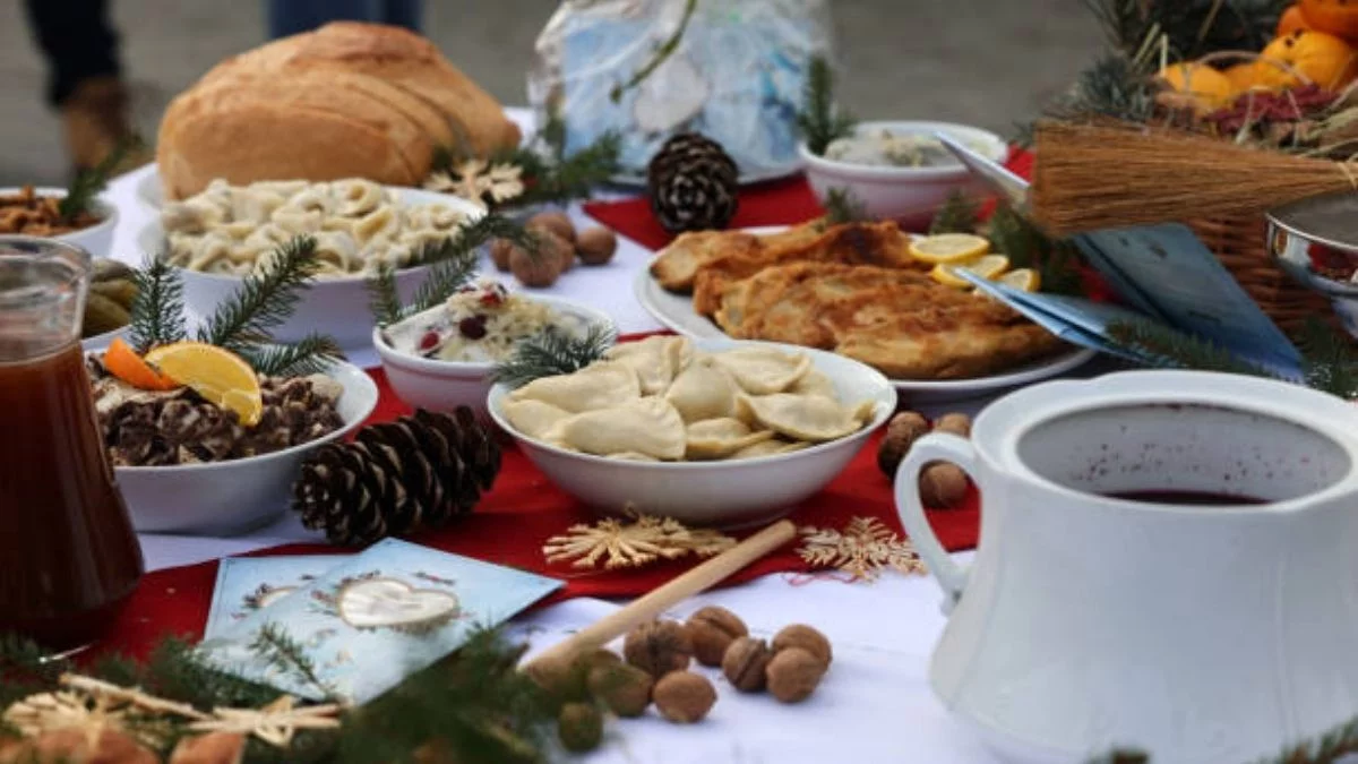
<question>How long does the white serving plate at (917, 389) measure from end to end (feet)? Number only.</question>
<answer>1.0</answer>
<question>How far does the bowl of pasta at (697, 426) extend at its longest (feet)? Number only.</question>
<answer>0.7</answer>
<question>Looking at this picture, how long is the fried fish fillet at (882, 319) (feet)? Number only.</question>
<answer>0.8</answer>
